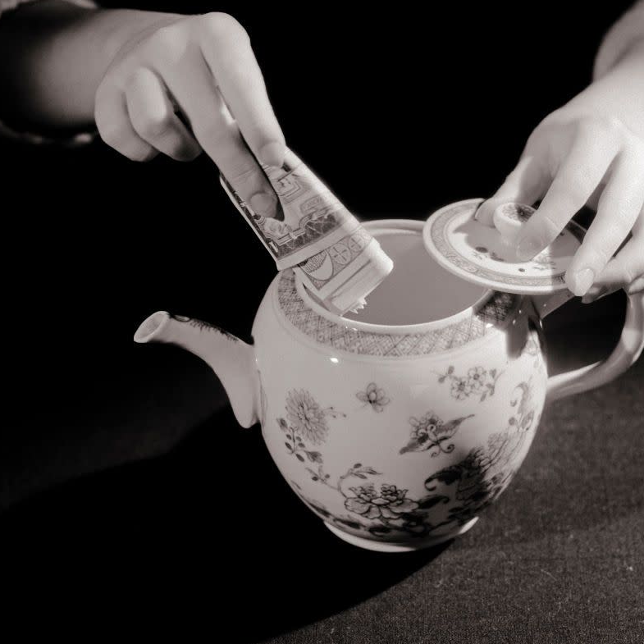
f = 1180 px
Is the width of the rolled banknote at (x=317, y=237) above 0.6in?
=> Yes
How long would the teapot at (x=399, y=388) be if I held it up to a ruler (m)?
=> 0.219m
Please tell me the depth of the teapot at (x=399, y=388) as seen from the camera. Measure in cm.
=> 49.5cm
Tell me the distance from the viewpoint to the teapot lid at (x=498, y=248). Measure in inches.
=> 20.5in
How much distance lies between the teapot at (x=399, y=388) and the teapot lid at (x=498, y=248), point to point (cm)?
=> 7.9cm
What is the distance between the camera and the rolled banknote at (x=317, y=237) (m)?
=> 0.502m
